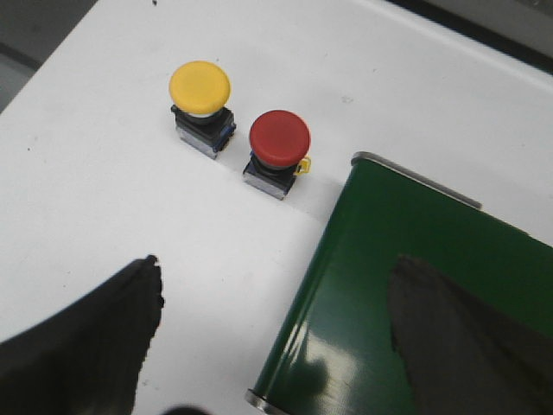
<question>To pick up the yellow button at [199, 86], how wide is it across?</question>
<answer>Around 0.04 meters.</answer>
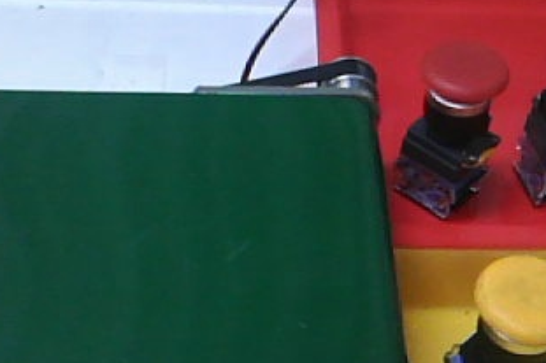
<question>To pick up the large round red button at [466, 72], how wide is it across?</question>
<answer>Around 0.04 meters.</answer>
